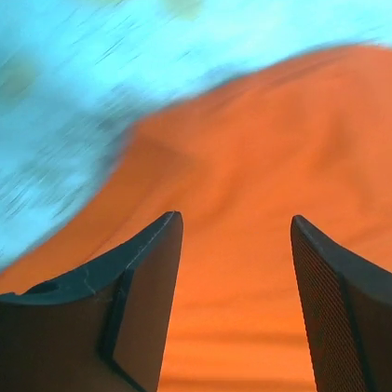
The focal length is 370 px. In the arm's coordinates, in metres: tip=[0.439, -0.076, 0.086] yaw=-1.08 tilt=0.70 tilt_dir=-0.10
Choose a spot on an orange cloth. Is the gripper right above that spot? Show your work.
Orange cloth: pixel (318, 137)
Spot straight below the gripper: (180, 173)
Offset right in the image: about 0.095 m
Offset up in the image: about 0.014 m
Image right, in the arm's axes = (cos(yaw), sin(yaw)) = (cos(-1.08), sin(-1.08)) = (0.471, -0.882)
Image up, in the arm's axes = (-sin(yaw), cos(yaw)) = (0.882, 0.471)
Move = offset right * image right + offset up * image up = 0.095 * (0.471, -0.882) + 0.014 * (0.882, 0.471) = (0.057, -0.077) m
Goal = tip + move = (0.439, -0.076) + (0.057, -0.077) = (0.496, -0.153) m
Distance to move = sqrt(0.057^2 + (-0.077)^2) = 0.096 m
Lined up (within 0.02 m)? 0.096 >= 0.02, so no
